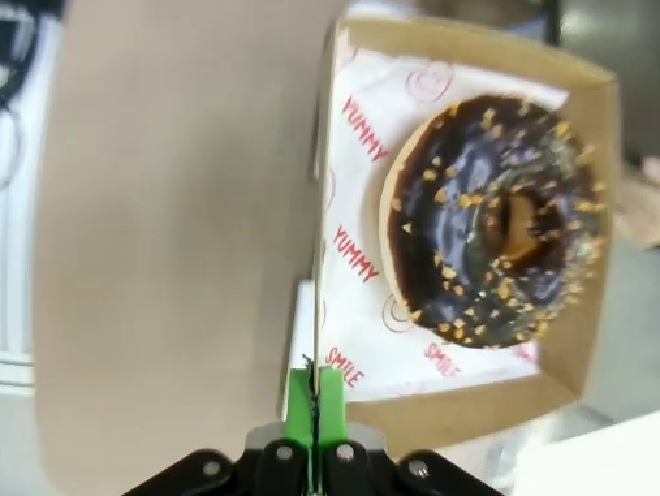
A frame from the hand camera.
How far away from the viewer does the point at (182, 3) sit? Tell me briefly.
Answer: 38.2 cm from the camera.
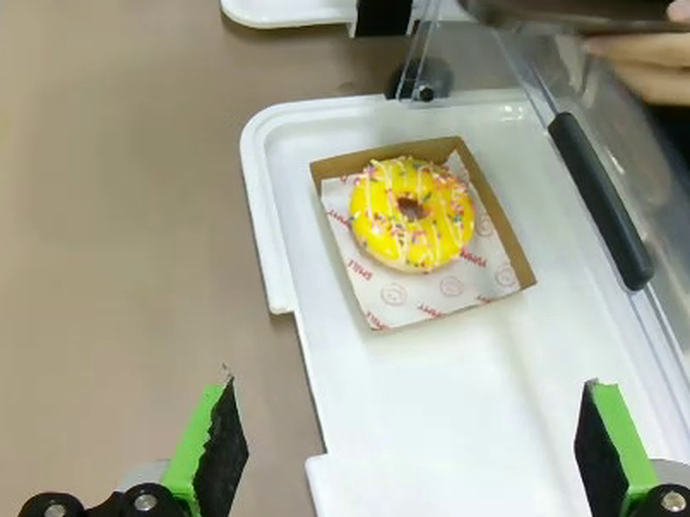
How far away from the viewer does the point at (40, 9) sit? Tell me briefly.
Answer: 56.7 cm from the camera.
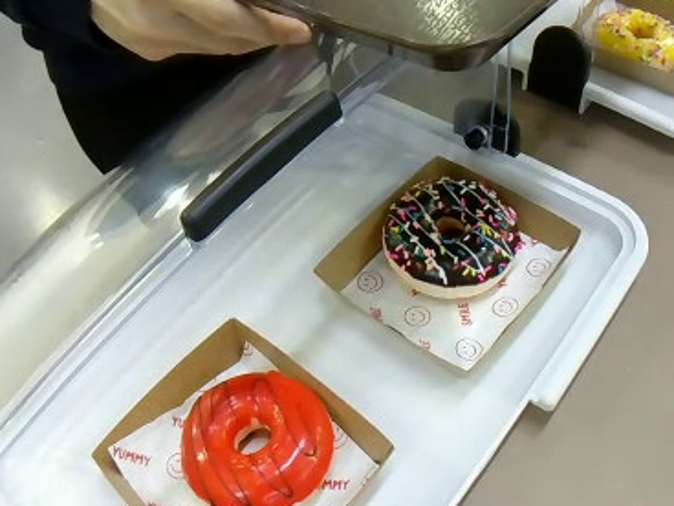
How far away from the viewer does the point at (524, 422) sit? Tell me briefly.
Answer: 39.8 cm from the camera.
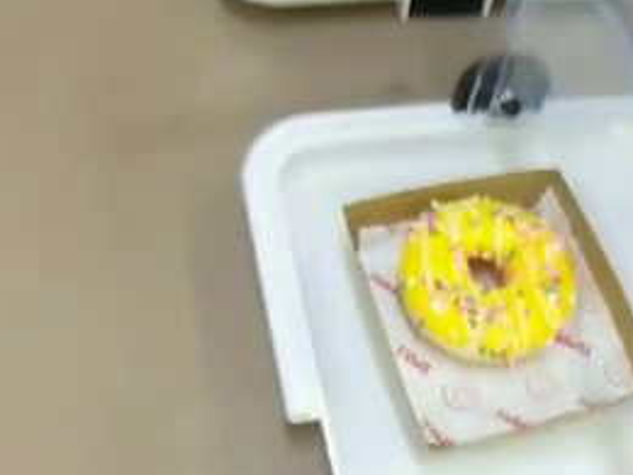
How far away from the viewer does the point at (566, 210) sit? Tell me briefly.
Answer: 47.9 cm from the camera.
